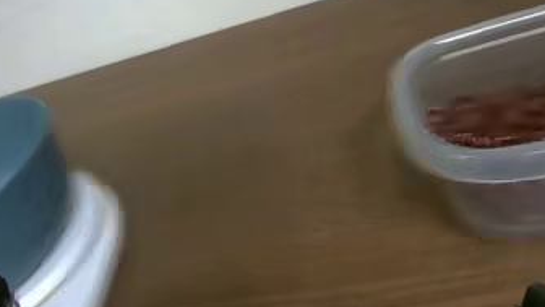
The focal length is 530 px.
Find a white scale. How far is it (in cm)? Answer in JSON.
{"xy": [64, 293], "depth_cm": 31.1}
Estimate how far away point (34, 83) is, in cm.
68.8
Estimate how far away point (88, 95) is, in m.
0.607
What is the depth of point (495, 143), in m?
0.264
